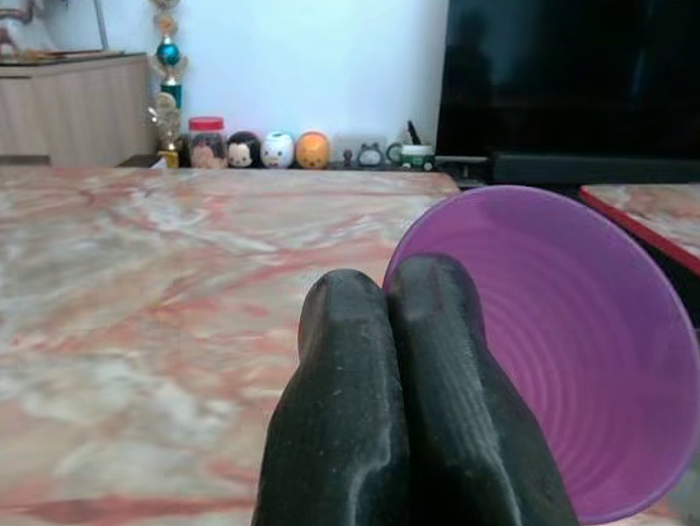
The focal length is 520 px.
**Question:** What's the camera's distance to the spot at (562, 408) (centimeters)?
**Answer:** around 13.4 cm

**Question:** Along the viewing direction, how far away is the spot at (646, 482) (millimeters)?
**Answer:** around 104 mm

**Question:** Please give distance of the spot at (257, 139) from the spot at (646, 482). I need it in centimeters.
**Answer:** around 151.0 cm

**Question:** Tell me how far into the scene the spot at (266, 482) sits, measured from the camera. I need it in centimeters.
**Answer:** around 6.1 cm

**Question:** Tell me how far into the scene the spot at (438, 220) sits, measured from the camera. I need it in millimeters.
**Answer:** around 129 mm

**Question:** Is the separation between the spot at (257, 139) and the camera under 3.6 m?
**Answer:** yes

